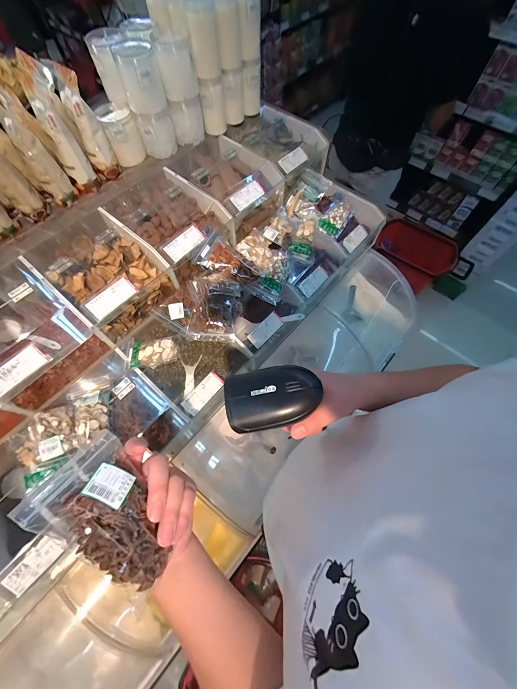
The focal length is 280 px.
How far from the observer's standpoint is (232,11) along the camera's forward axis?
604 mm

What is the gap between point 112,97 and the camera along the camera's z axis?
0.659 meters

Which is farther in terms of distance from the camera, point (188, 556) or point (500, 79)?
point (500, 79)

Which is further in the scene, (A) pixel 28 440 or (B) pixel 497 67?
(B) pixel 497 67

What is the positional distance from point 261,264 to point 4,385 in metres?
0.563

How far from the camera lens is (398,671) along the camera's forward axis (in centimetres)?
14.6

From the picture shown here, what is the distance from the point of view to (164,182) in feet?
2.378

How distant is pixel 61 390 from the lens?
0.577 meters

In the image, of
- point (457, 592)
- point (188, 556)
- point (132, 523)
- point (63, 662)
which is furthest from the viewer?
point (63, 662)

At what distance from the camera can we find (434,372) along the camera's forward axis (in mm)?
414

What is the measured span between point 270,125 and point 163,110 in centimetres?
31.9

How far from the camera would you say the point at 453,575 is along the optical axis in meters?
0.156

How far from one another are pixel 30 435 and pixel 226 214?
616 millimetres

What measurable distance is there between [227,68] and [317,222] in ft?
1.395

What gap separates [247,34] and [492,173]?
1417 mm

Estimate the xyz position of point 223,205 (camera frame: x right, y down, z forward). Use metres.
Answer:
(-0.083, -0.333, 0.668)

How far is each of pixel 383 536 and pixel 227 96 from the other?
3.149 feet

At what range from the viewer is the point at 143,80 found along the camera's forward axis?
1.910 feet

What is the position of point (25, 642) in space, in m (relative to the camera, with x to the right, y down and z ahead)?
(-0.603, 0.773, 0.725)

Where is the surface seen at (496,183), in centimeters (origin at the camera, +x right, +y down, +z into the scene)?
(121.5, -82.2, 142.0)

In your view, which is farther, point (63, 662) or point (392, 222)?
point (392, 222)

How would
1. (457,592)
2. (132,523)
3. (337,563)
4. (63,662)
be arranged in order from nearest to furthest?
(457,592)
(337,563)
(132,523)
(63,662)

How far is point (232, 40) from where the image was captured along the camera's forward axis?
0.651 meters
